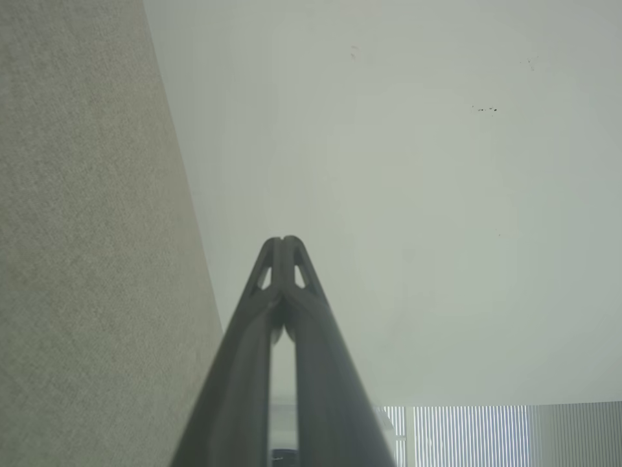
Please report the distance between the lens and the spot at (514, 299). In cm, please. approx. 73.5cm
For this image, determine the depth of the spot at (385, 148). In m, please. approx. 0.572m
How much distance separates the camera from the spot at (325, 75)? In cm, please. approx. 51.6cm
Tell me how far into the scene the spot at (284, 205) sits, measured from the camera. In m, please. approx. 0.623m
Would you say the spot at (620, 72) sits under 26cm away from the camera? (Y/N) N
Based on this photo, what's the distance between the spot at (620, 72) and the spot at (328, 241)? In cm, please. approx. 56.5cm
